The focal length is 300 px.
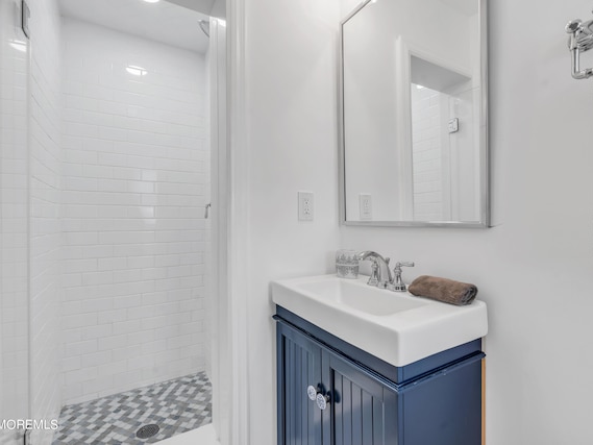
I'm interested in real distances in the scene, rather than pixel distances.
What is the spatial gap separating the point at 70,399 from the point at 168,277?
0.93m

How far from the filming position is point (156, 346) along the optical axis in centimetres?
213

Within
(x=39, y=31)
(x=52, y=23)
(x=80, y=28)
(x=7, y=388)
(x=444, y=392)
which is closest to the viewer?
(x=444, y=392)

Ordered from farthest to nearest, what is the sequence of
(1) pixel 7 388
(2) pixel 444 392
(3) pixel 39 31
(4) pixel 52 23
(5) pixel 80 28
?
1. (5) pixel 80 28
2. (4) pixel 52 23
3. (3) pixel 39 31
4. (1) pixel 7 388
5. (2) pixel 444 392

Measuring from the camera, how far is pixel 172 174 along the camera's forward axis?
2.21 metres

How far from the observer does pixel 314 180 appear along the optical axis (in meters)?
1.33

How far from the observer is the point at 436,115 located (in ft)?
3.33

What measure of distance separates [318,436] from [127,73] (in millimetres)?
2430

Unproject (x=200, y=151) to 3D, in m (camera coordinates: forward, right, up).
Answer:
(2.31, -0.76, 0.56)

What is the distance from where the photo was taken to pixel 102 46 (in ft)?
6.50

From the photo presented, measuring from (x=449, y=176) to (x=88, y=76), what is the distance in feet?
7.49

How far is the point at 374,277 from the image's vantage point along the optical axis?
114cm

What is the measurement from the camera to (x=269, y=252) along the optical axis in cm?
121

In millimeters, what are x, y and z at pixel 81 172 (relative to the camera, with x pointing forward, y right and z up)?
(1919, -1430, 332)

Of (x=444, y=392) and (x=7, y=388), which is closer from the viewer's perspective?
(x=444, y=392)

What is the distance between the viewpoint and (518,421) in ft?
2.65

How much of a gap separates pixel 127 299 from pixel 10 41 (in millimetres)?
1592

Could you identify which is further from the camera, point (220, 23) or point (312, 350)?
point (220, 23)

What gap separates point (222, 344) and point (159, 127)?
168cm

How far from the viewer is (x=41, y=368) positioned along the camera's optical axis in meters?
1.32

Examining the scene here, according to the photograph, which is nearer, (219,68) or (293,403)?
(293,403)

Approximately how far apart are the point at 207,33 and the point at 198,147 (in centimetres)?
78

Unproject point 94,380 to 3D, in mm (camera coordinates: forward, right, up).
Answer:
(1910, -1338, -1046)
